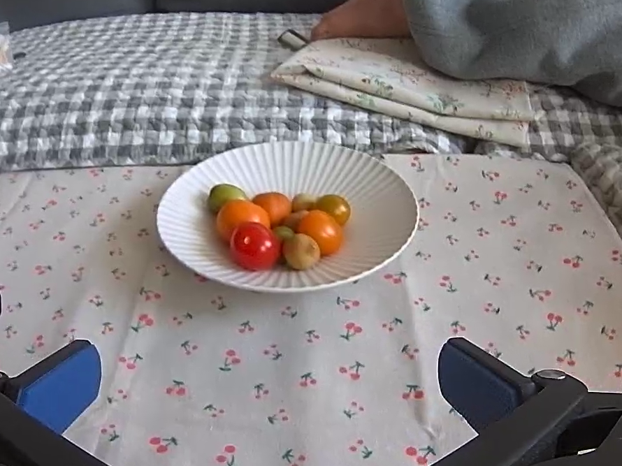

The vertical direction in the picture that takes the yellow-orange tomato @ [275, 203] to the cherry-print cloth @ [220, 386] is down.
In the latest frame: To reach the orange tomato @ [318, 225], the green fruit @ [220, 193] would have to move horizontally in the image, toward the right.
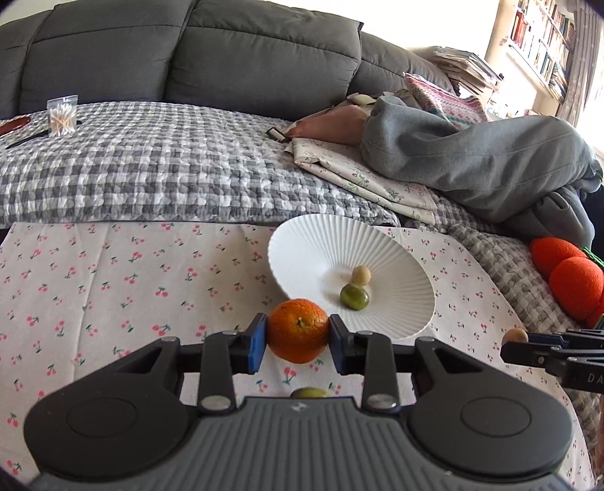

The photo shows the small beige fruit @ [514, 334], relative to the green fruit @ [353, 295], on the right.
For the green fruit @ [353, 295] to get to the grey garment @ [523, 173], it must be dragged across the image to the right.
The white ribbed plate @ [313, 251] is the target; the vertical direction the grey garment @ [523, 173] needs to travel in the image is down.
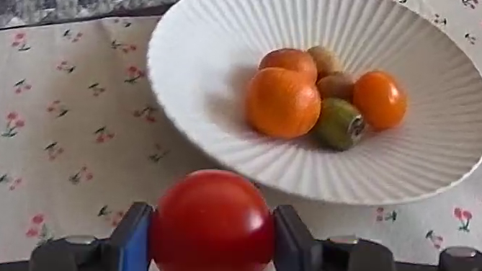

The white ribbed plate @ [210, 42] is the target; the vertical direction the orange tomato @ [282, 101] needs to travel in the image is up.
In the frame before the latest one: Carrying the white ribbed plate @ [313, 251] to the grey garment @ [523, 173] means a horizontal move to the right in the frame.
